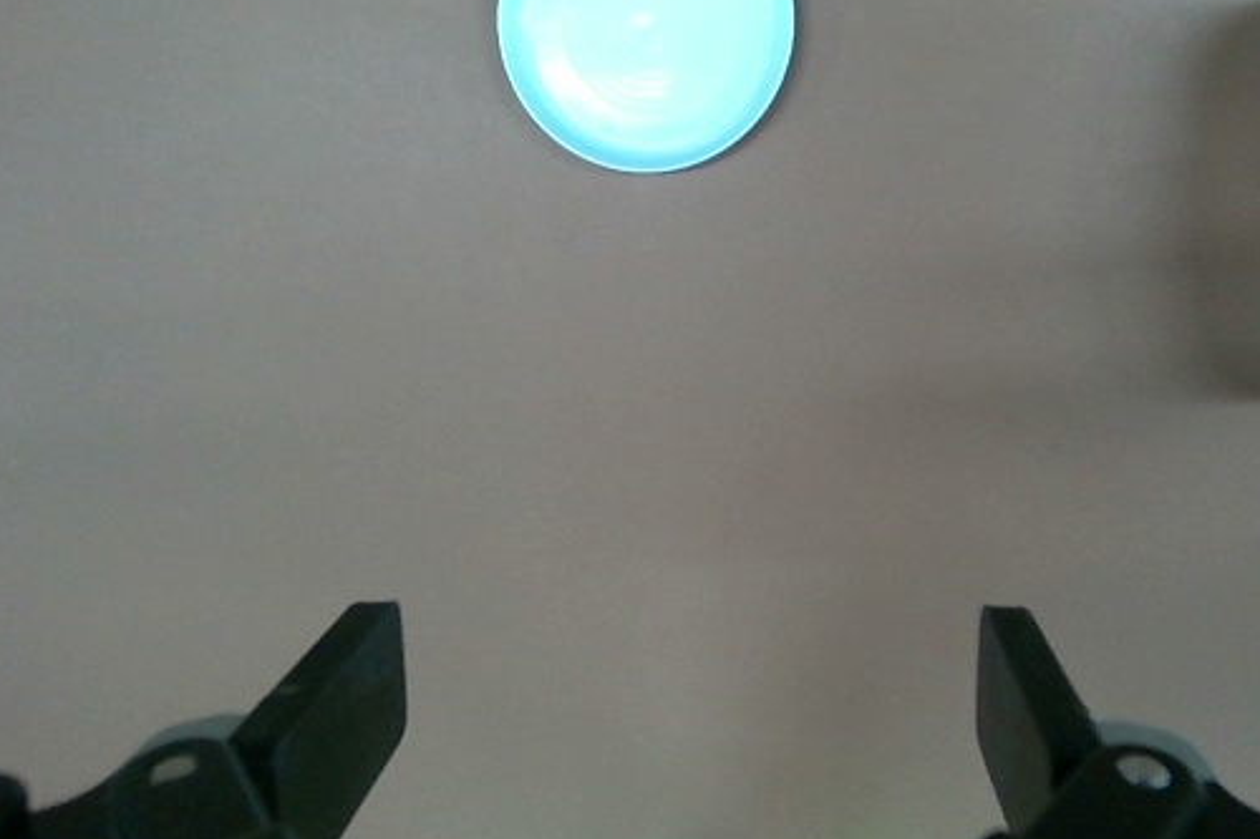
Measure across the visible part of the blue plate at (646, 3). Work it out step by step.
Real size ≈ 18.4 cm
Edges: (497, 18), (792, 18)
Apparent size = 792 − 497 = 295 px
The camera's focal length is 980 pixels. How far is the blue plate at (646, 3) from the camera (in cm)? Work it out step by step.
Distance = focal length × real size / apparent size = 980 × 18.4 / 295 = 61.1 cm
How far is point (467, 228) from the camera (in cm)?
64.5
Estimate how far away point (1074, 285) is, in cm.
63.6
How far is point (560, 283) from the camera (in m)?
0.648
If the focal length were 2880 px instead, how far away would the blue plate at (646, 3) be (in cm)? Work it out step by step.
Distance = focal length × real size / apparent size = 2880 × 18.4 / 295 = 179.6 cm
